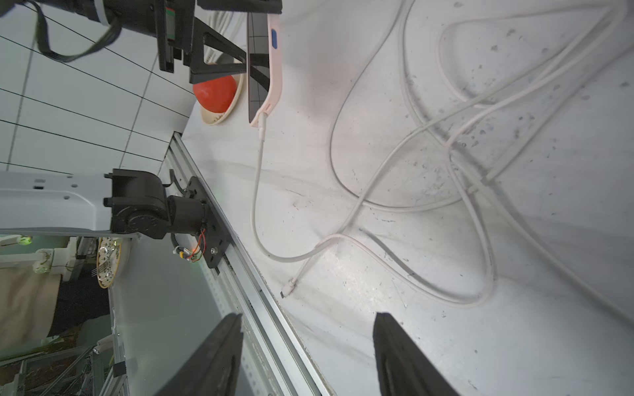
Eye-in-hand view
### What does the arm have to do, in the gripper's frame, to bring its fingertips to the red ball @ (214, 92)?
left by 17.5 cm, up by 6.7 cm, forward by 38.2 cm

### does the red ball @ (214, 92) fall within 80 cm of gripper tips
yes

